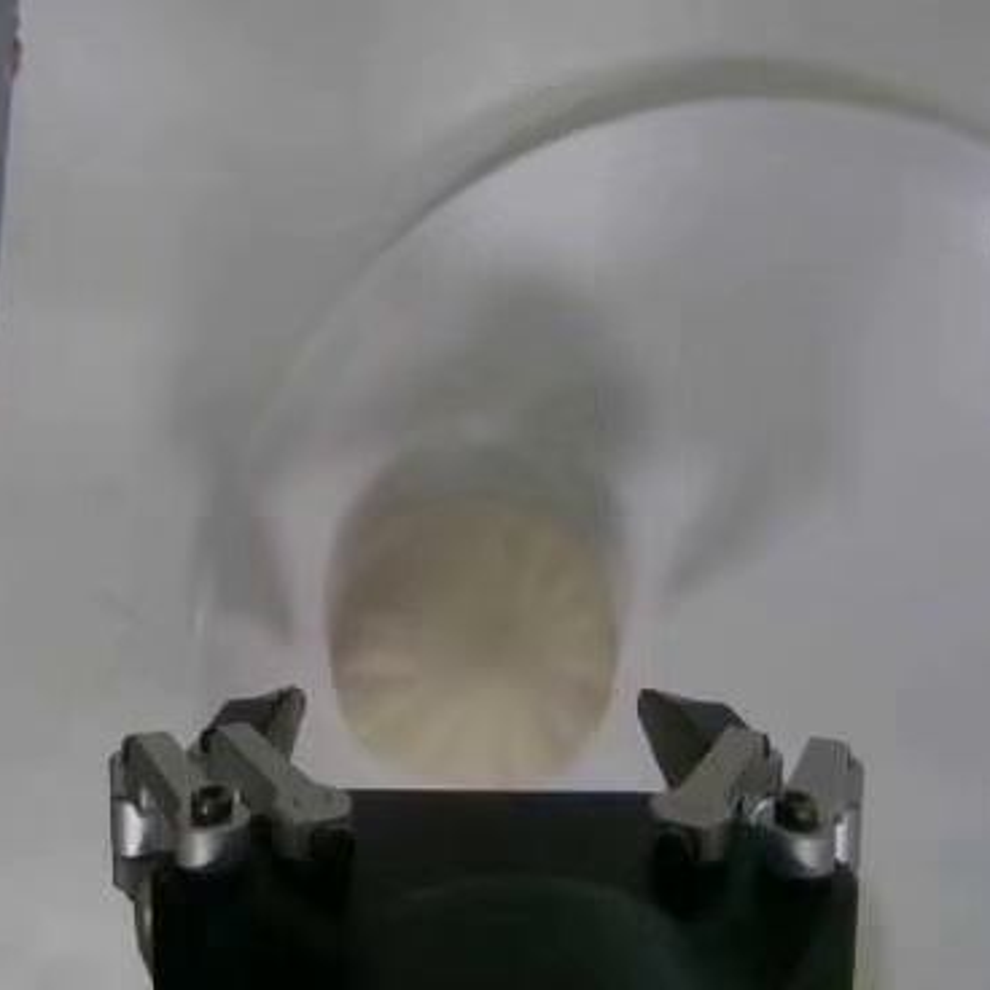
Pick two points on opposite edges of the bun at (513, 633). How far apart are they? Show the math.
Physical span ≈ 8.1 cm
Opposite edges: (332, 633), (614, 633)
Span in the image = 614 - 332 = 282 px
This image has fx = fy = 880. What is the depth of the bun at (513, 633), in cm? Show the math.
Distance from the camera = focal length · physical span / span in the image = 880 · 8.1 / 282 = 25.3 cm
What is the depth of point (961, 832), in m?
0.27
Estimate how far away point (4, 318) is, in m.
0.26
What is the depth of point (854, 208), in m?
0.25
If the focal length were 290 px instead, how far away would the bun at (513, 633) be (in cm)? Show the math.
Distance from the camera = focal length · physical span / span in the image = 290 · 8.1 / 282 = 8.3 cm
